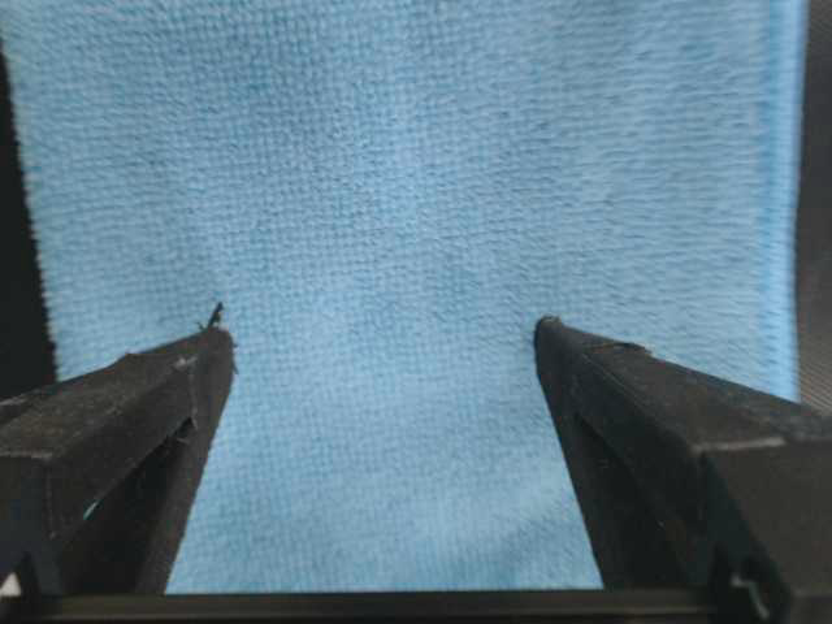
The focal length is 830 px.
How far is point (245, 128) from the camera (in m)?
0.167
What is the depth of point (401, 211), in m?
0.171
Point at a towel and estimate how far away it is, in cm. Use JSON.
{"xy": [390, 170], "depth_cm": 16.9}
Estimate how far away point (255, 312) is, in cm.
17.6
